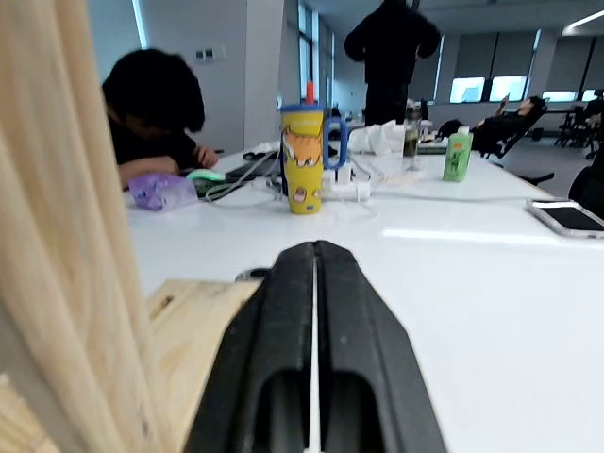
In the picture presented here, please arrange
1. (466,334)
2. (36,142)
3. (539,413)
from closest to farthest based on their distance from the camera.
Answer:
(36,142) → (539,413) → (466,334)

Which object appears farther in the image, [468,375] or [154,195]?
[154,195]

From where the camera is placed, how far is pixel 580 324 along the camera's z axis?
273 mm

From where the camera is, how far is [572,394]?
0.20m

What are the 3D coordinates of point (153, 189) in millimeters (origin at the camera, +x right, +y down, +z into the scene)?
(-355, -118, 668)

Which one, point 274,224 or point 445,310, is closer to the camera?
point 445,310

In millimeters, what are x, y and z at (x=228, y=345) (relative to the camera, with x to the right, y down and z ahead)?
(-16, 22, 61)

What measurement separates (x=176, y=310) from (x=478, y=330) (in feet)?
0.97

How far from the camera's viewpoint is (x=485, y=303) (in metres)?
0.31

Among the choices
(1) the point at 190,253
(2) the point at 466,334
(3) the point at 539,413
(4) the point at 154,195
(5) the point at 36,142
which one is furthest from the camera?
(4) the point at 154,195

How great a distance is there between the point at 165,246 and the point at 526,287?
0.52m

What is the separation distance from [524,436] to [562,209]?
1.755ft

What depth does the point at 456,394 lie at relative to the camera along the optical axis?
213mm

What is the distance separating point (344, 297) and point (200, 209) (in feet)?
2.22

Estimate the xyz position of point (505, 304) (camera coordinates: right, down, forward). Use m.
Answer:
(0.213, 0.069, 0.307)

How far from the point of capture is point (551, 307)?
0.30 metres

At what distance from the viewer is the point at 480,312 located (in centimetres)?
29.6

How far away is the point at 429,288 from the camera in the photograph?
0.34m

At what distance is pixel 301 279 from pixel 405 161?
3.904ft

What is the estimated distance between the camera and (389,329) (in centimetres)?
6.2

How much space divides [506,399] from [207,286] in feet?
0.95

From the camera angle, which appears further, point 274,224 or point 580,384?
point 274,224

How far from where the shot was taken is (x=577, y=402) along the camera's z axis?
0.20m
